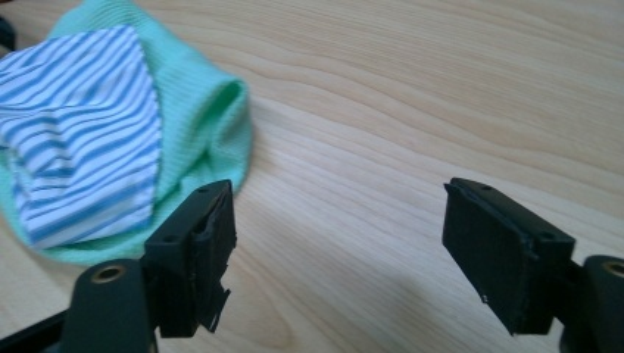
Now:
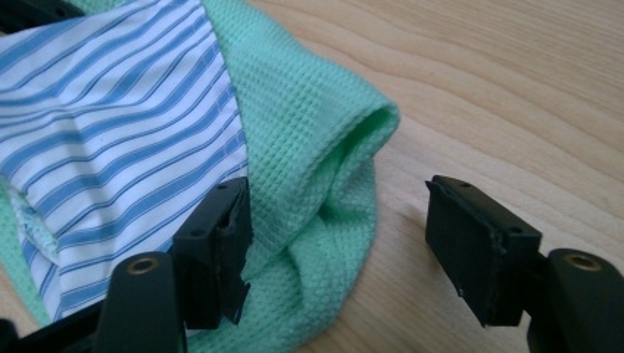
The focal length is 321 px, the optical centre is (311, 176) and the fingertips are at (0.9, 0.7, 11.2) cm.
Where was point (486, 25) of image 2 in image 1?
[349, 44]
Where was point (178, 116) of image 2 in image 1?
[123, 109]
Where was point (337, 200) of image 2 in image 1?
[215, 149]
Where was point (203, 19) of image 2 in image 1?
[135, 42]
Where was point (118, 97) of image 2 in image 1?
[86, 101]
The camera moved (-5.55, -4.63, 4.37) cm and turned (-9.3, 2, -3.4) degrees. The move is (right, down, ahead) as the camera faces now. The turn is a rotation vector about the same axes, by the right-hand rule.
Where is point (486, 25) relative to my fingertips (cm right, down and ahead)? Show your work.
Same point in image 1: (349, 44)
Lens distortion: small
Without the rotation = (349, 44) rotated by (9.3, -2, 3.4) degrees = (350, -19)
Disparity in x = 350 − 486 = -136 px
Pixels from centre = 350 − 311 = 39 px
Depth = (focal length × move right − pixels from centre × move ahead) / disparity = (321 × (-5.55) − 39 × 4.37) / (-136) = (-1781.55 − 170.43) / (-136) = -1951.98 / (-136) = 14.4 cm
Right of the camera = (x − centre x) × depth / focal length = (486 − 311) × 14.4 / 321 = 7.9 cm
Down from the camera = (y − centre y) × depth / focal length = (25 − 176) × 14.4 / 321 = -6.8 cm
From the fingertips = (right, down, depth) − fingertips = (7.9, -6.8, 14.4) − (0.9, 0.7, 11.2) = (7.0, -7.5, 3.2) cm
Between the fingers? no
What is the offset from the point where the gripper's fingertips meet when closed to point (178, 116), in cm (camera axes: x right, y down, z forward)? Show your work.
Same point in image 1: (123, 109)
Lens distortion: small
Without the rotation = (123, 109) rotated by (9.3, -2, 3.4) degrees = (103, 38)
Disparity in y = 38 − 116 = -78 px
Pixels from centre = 38 − 176 = -138 px
Depth = (focal length × move down − pixels from centre × move ahead) / disparity = (321 × (-4.63) − (-138) × 4.37) / (-78) = (-1486.23 − (-603.06)) / (-78) = -883.17 / (-78) = 11.3 cm
Right of the camera = (x − centre x) × depth / focal length = (178 − 311) × 11.3 / 321 = -4.7 cm
Down from the camera = (y − centre y) × depth / focal length = (116 − 176) × 11.3 / 321 = -2.1 cm
From the fingertips = (right, down, depth) − fingertips = (-4.7, -2.1, 11.3) − (0.9, 0.7, 11.2) = (-5.6, -2.8, 0.1) cm
Between the fingers? no
